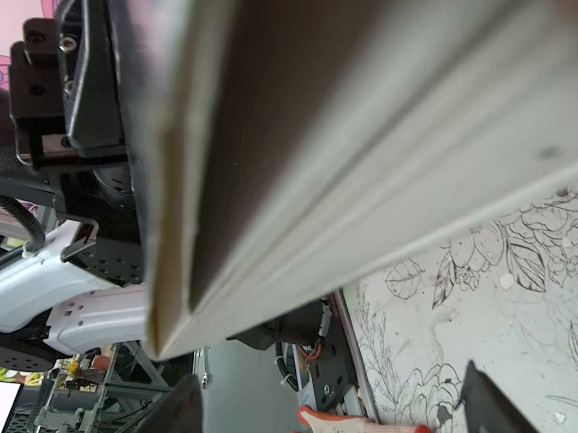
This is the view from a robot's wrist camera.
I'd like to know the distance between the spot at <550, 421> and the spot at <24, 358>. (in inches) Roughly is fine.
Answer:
19 in
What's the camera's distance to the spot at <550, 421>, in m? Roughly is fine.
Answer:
0.23 m
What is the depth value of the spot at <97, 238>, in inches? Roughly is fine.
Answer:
11 in
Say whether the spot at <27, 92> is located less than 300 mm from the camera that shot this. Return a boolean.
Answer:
true
